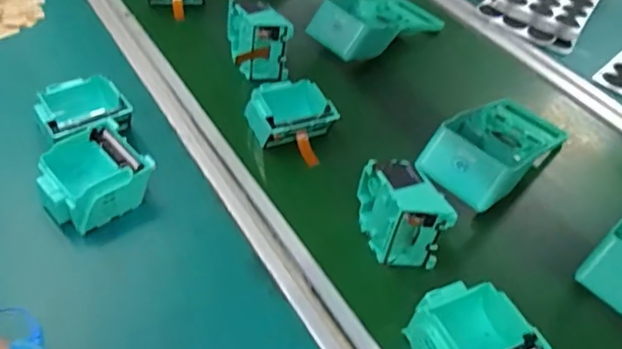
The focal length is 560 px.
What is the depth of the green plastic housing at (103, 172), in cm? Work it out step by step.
Opposite edges: (46, 210), (150, 156)
Real span ≈ 9.9 cm
Span in the image = √((150 - 46)² + (210 - 156)²) = 117 px
Distance = focal length × real span / span in the image = 560 × 9.9 / 117 = 47.4 cm
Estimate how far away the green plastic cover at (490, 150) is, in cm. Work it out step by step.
Opposite edges: (443, 189), (532, 112)
Real span ≈ 11.7 cm
Span in the image = √((532 - 443)² + (189 - 112)²) = 118 px
Distance = focal length × real span / span in the image = 560 × 11.7 / 118 = 55.5 cm
